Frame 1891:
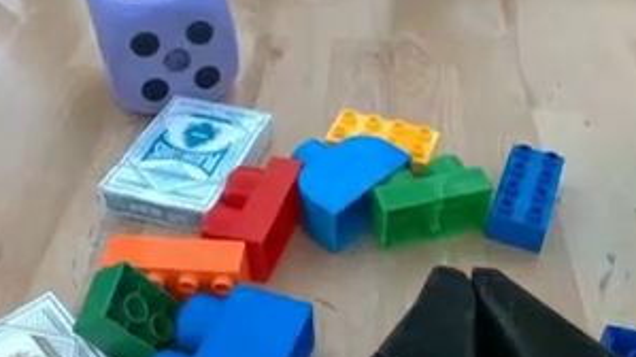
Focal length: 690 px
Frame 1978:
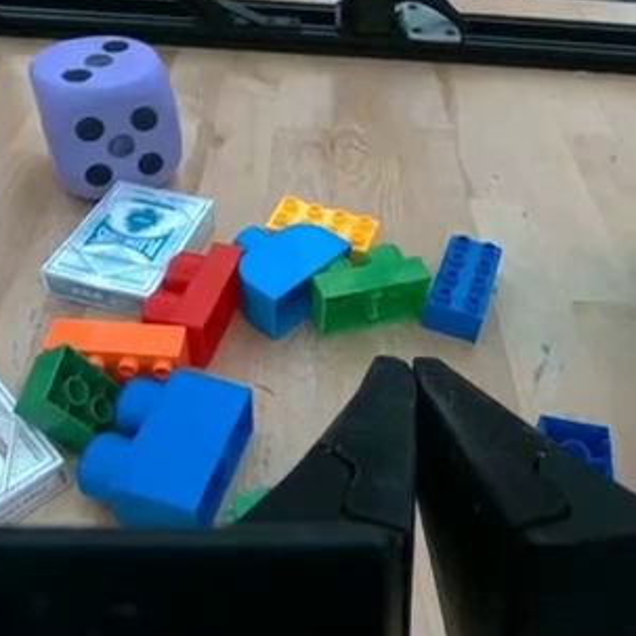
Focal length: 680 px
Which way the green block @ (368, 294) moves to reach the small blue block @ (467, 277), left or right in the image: right.
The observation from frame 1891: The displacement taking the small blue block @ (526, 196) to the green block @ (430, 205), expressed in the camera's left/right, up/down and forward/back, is 0.054 metres to the left, 0.004 metres down and 0.015 metres back.
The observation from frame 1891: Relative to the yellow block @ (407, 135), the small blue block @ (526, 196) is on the right in the image.
